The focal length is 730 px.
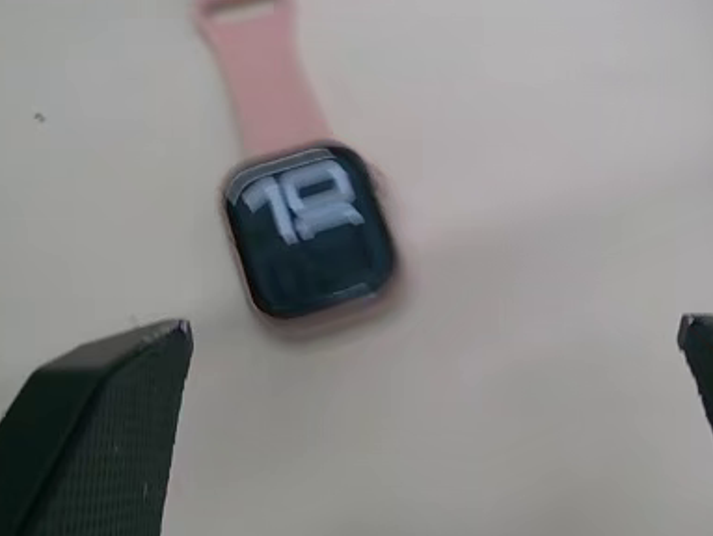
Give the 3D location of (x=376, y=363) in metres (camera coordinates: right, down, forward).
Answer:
(0.004, 0.021, 0.158)

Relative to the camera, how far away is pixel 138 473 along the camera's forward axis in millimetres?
80

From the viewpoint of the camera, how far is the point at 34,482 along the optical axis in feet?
0.198

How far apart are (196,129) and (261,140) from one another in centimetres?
1.7

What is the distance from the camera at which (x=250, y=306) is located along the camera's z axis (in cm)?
16.5

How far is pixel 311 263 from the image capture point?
15.8 cm

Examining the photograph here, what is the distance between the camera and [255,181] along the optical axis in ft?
0.546

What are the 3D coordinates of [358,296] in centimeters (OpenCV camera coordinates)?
(0.0, 0.6, 15.7)

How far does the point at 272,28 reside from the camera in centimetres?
20.4

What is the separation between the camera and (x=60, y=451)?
0.063 meters

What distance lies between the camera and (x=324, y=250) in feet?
0.522

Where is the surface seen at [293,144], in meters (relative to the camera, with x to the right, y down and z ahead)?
(-0.016, -0.031, 0.186)

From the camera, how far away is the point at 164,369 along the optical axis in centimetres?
9.2
